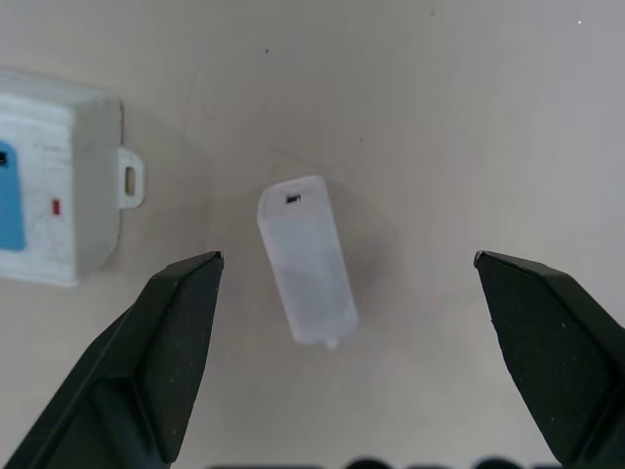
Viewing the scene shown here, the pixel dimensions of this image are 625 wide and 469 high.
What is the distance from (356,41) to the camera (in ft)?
0.39

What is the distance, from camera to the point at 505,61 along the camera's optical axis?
0.12 meters

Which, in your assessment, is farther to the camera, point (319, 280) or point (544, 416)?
point (319, 280)

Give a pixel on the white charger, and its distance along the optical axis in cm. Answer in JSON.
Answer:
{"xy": [306, 260], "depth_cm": 11.7}

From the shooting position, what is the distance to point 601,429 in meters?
0.06

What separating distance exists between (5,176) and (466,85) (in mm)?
138

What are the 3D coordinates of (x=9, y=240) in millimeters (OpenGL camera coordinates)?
(-85, -1, -106)

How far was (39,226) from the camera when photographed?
10.5 centimetres

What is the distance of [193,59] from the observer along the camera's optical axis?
117 millimetres

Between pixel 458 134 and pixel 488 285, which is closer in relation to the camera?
pixel 488 285

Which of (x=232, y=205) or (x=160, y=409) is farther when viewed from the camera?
(x=232, y=205)

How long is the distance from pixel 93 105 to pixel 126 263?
62mm

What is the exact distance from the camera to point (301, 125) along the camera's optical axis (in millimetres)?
127

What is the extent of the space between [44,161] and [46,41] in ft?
0.14

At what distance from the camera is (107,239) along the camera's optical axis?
12.7cm

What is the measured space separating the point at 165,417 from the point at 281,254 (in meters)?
0.06

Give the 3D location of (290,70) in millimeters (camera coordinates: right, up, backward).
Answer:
(-7, 52, -120)

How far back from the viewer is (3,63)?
0.376 feet
